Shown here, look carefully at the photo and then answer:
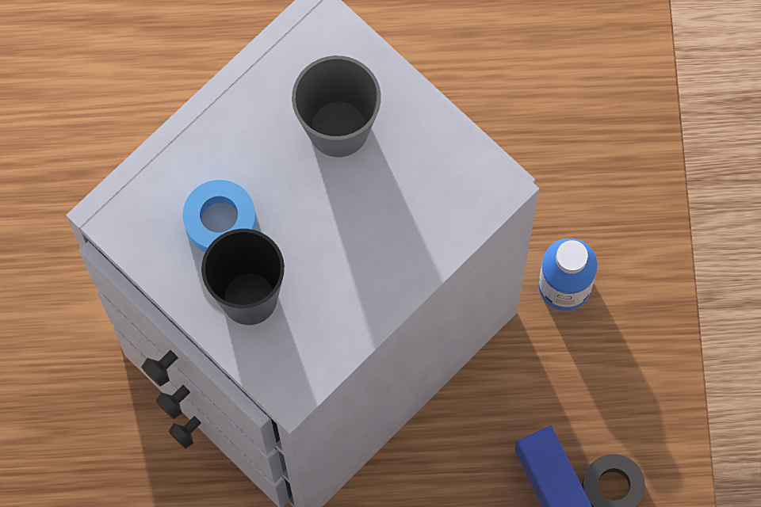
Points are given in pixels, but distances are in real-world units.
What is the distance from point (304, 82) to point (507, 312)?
1.587 ft

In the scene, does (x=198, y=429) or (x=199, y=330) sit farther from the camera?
(x=198, y=429)

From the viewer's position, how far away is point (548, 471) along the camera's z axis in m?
2.445

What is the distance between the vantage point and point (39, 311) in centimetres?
254.3

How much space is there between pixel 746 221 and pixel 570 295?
2.637 feet

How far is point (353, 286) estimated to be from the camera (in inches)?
83.33

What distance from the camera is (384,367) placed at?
219.3cm

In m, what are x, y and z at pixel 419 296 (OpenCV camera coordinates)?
(0.033, 0.036, 2.113)

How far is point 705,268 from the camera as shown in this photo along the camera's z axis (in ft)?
10.548

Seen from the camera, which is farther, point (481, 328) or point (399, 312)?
point (481, 328)

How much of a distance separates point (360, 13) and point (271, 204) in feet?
1.769

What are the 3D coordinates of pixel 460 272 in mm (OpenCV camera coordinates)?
(68, 16, 2145)

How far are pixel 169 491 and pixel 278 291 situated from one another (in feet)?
1.668

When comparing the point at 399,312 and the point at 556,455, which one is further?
the point at 556,455

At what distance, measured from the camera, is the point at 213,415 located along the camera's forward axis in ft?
7.552

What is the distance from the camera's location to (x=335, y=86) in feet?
6.996

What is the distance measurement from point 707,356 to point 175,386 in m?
1.018

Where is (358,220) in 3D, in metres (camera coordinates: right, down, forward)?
(-0.018, -0.028, 2.132)

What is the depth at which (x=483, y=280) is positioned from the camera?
2253 millimetres

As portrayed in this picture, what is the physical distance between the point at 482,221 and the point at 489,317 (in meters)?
0.311

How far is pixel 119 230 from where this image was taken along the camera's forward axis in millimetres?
2131
